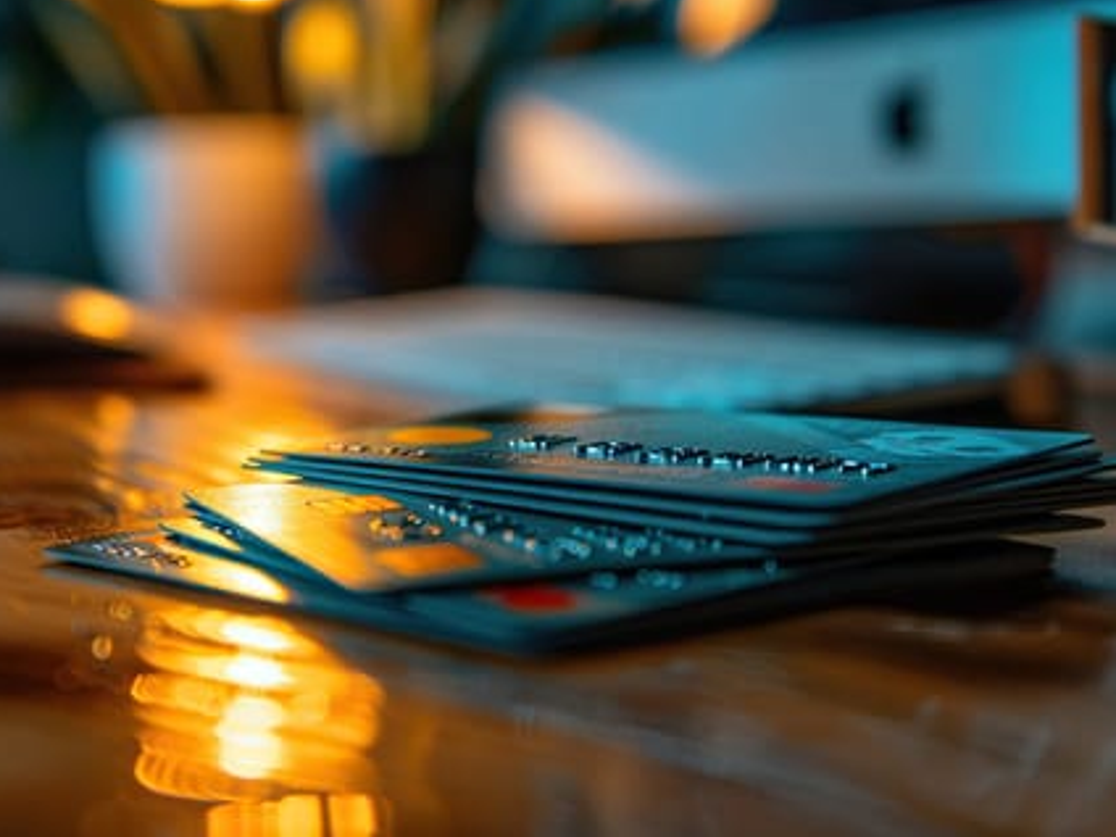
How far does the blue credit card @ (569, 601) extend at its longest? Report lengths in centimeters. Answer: I'd guess 9.1 cm.
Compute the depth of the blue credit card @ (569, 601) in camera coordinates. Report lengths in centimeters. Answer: 23.5 cm.
